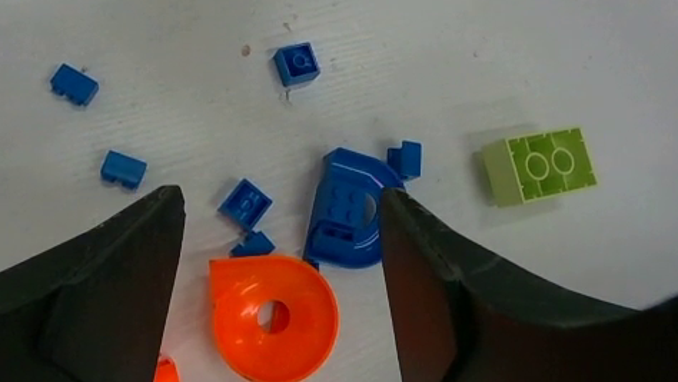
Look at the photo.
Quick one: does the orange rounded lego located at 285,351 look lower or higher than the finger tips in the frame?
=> Lower.
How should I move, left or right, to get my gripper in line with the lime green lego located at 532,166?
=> Right.
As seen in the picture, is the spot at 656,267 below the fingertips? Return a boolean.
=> True.
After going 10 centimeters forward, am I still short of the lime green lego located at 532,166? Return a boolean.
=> False
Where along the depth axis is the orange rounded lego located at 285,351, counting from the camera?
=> 21.4 centimeters.
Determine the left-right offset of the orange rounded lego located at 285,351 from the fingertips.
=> Left: 0.3 centimeters.
